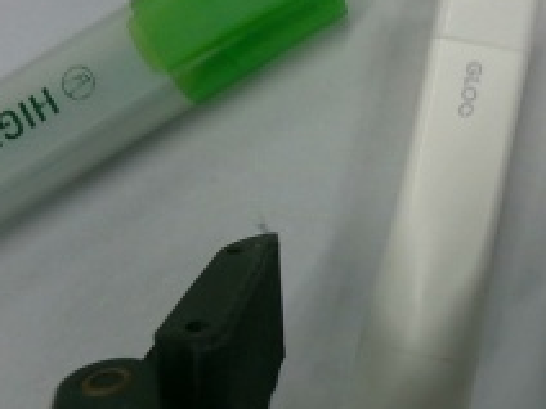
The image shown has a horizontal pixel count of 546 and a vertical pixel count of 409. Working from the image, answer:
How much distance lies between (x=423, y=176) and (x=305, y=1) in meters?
0.04

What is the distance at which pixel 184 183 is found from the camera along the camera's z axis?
0.13 metres

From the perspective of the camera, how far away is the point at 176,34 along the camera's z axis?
12.2cm

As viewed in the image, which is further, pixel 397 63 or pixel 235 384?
pixel 397 63

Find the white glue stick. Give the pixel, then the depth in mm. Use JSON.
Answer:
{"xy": [441, 222], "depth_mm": 101}

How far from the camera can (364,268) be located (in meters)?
0.12

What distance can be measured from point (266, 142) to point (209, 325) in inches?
2.60

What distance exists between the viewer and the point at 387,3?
4.93 inches

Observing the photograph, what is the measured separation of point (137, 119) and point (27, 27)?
0.04m

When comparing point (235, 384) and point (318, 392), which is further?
point (318, 392)

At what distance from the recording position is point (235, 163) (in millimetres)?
132

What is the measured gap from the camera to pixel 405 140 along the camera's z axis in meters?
0.12

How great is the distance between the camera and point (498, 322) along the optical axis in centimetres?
11.5

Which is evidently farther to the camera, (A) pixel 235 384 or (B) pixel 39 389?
(B) pixel 39 389

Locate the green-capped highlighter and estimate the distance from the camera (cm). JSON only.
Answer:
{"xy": [78, 106], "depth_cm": 12.6}

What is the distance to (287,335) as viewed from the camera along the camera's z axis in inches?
4.98

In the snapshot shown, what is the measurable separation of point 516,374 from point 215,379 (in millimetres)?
77

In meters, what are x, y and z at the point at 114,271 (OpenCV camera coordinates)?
(-0.035, 0.016, 0.137)

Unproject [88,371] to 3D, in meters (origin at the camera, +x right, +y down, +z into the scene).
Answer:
(-0.021, 0.020, 0.070)
